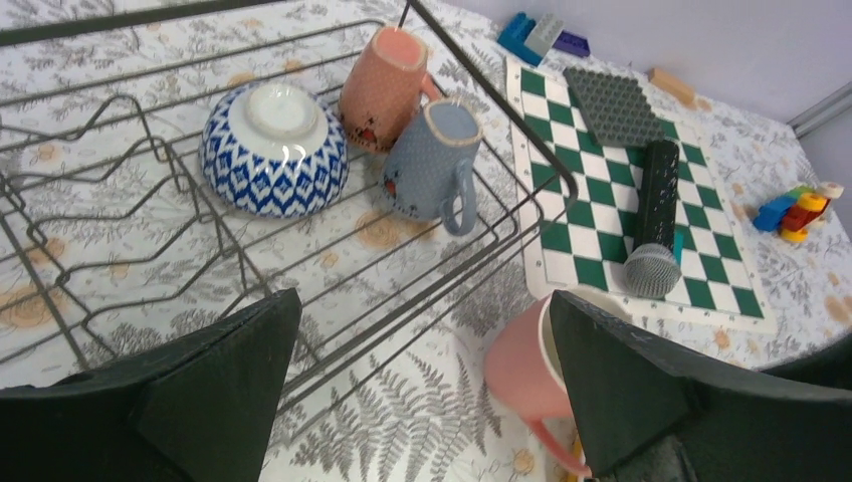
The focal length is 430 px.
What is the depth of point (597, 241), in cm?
46.4
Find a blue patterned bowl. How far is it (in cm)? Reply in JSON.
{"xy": [273, 138], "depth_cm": 29.9}
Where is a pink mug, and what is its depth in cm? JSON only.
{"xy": [524, 381], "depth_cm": 29.0}
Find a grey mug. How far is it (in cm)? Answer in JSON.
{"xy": [427, 173], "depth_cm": 32.0}
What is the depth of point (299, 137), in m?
0.30
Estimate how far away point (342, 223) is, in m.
0.37
